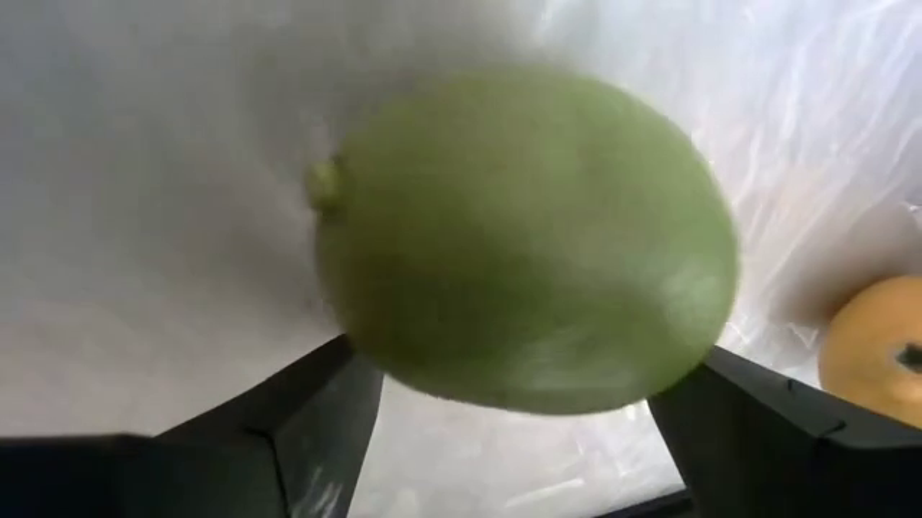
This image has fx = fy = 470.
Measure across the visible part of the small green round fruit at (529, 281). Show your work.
Actual size: about 5.7 cm
Edge pixels: (511, 67), (540, 412)
Size in the image = sqrt((540 - 511)^2 + (412 - 67)^2) = 346 px
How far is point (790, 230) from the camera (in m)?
0.12
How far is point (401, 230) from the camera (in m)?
0.07
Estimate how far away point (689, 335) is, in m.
0.08
